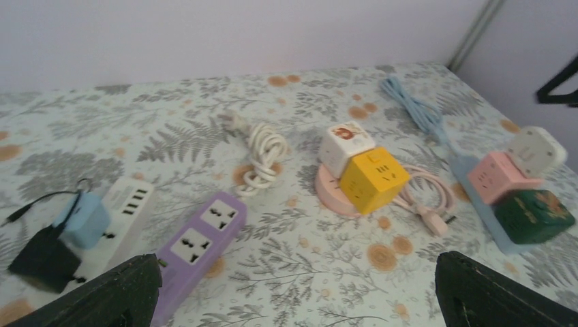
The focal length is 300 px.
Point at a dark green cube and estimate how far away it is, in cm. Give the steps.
Position in the image: (534, 214)
Edges: (516, 190), (549, 239)
Size in the image = sqrt((549 - 516)^2 + (239 - 190)^2) = 59 px
Actual size ≈ 7.6 cm
Depth = focal length * actual size / size in the image = 300 * 7.6 / 59 = 38.6 cm
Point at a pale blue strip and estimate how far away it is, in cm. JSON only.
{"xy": [462, 167], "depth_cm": 50.9}
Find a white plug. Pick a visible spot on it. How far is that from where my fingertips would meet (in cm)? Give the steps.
Where the fingertips would meet: at (295, 269), depth ≈ 9.5 cm
White plug: at (536, 150), depth ≈ 39.9 cm
Ahead = object depth - fingertip depth = 39.9 - 9.5 = 30.4 cm
Right of the fingertips ≈ 33.5 cm
Down from the fingertips ≈ -5.1 cm
Distance = sqrt(ahead^2 + right^2 + down^2) = sqrt(30.4^2 + 33.5^2 + (-5.1)^2) = 45.5 cm
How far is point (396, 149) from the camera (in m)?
0.544
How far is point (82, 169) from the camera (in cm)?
40.6
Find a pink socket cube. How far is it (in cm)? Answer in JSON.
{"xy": [492, 178], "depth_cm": 43.7}
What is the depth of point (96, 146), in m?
0.435
